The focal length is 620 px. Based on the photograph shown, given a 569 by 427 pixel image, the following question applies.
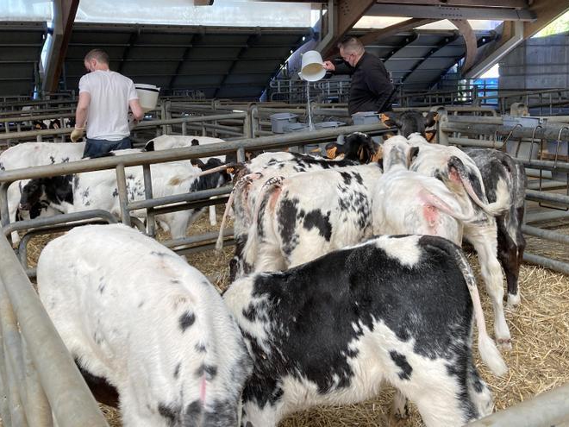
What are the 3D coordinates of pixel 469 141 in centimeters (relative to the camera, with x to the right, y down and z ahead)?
(163, -64, 555)

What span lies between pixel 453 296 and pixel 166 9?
15121 millimetres

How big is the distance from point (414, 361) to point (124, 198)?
99.1 inches

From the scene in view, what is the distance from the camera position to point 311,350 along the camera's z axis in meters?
2.40

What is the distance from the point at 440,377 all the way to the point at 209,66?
17513mm

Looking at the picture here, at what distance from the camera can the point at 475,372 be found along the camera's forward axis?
2.40m

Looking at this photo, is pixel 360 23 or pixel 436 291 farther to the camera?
pixel 360 23

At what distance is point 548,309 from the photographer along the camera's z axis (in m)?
4.25

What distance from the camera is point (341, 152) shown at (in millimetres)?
4845

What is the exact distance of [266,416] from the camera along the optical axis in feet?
7.97

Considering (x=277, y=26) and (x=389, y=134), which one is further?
(x=277, y=26)

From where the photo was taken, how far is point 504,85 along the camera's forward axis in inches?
852

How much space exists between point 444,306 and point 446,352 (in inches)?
6.5

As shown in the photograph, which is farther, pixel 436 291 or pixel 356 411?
pixel 356 411

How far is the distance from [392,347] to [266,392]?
1.77 feet

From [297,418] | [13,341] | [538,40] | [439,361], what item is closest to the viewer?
[13,341]

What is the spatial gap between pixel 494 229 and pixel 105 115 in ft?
12.0

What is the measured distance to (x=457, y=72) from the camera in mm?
23585

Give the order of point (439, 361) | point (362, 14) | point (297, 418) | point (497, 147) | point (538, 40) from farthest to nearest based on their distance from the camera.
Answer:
point (538, 40) > point (362, 14) > point (497, 147) > point (297, 418) > point (439, 361)

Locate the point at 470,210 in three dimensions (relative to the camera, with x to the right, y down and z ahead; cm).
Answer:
(113, -2, 383)

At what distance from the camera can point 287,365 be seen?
2437mm

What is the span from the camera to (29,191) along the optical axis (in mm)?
5485

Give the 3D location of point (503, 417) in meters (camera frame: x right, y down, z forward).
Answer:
(0.30, 0.28, 0.88)
